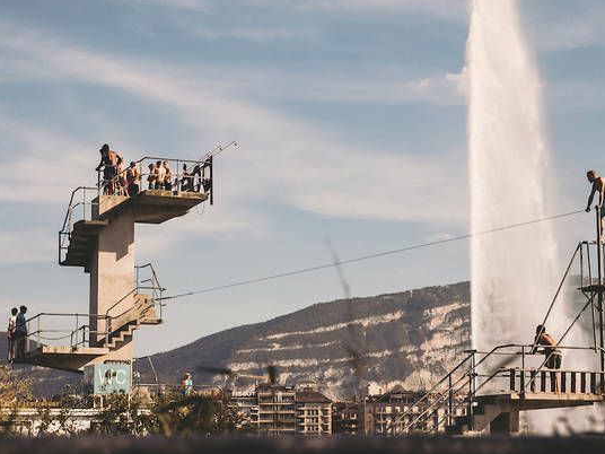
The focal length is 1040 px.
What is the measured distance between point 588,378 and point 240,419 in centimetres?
978

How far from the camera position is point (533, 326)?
211ft

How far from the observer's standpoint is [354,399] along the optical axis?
317cm

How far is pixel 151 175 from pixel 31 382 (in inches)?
574

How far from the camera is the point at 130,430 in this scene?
28.1 m

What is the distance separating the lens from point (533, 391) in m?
27.9

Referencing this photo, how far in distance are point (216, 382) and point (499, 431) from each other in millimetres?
26633

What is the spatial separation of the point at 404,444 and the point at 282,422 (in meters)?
1.53

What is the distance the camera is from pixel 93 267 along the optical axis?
49959 mm

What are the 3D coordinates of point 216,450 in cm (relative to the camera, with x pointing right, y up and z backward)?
(-12, -31, -145)

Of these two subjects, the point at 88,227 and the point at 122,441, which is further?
the point at 88,227

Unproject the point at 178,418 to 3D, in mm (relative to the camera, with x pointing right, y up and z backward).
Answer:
(-288, -446, -2418)

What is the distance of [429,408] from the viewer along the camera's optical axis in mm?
29603

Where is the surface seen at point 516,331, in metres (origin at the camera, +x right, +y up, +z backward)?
(12.96, -6.33, -62.88)

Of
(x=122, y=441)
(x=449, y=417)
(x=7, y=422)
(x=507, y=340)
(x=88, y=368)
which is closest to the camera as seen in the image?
(x=122, y=441)

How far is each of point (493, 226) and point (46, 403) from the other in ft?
125

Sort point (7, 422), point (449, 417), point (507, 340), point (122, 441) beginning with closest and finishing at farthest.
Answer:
point (122, 441) → point (7, 422) → point (449, 417) → point (507, 340)

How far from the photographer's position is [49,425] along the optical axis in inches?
1170

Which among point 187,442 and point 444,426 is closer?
point 187,442

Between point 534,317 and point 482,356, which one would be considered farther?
point 534,317

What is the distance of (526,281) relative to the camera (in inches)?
2598

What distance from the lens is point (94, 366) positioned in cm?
4223

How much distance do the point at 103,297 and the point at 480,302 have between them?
24.0 m
